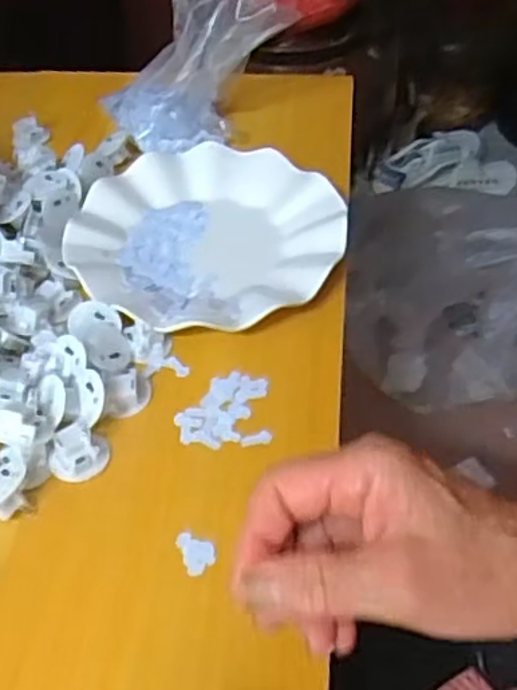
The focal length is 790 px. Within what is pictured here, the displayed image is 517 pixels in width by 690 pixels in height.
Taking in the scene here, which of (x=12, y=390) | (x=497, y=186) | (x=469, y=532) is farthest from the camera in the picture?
(x=497, y=186)

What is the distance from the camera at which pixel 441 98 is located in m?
1.37

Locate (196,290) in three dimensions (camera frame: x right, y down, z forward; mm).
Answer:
(-43, -38, 516)

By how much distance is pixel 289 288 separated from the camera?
0.51m

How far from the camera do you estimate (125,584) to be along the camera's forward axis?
39.3 cm

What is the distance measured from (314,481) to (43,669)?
16.0 centimetres

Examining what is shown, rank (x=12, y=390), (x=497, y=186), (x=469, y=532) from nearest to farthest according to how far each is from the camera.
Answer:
(x=469, y=532) < (x=12, y=390) < (x=497, y=186)

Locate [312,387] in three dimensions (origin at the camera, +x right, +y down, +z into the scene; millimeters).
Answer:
(29, 22, 459)

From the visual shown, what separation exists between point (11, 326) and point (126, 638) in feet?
0.66

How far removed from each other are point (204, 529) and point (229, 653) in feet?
0.19

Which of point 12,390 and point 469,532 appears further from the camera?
point 12,390

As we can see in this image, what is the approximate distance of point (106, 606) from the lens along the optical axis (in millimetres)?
386

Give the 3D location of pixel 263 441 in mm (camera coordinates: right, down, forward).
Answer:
(0, 51, 439)

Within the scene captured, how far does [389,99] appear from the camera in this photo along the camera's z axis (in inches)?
52.40

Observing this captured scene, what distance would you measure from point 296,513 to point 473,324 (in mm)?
908

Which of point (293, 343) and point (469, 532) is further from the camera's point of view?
point (293, 343)

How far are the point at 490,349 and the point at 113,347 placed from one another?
720 millimetres

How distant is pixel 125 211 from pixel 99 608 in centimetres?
28.0

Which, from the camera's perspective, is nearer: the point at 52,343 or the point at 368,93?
the point at 52,343

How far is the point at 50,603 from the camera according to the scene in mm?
384

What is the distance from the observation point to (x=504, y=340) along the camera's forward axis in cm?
107.1

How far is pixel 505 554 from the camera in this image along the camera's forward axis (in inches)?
11.65

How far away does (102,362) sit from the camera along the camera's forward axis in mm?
459
